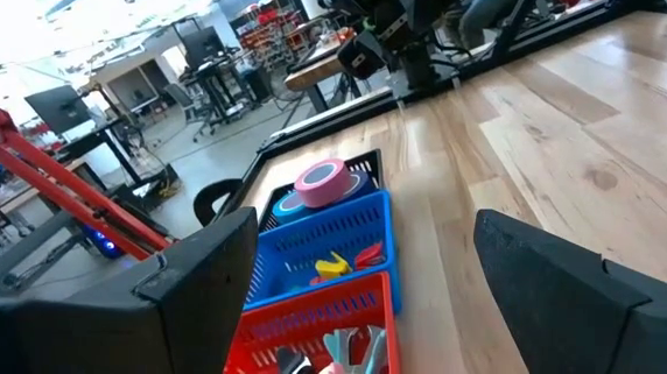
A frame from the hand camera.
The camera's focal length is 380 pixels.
[INFO] sideways offset of the roll at x=324, y=182 from fingertips: left 2.4 centimeters
[INFO] the roll at x=324, y=182 approach-axis distance ahead of gripper: 27.7 centimeters
[INFO] TCP to the blue bin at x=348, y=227 along tool axis: 25.1 centimeters
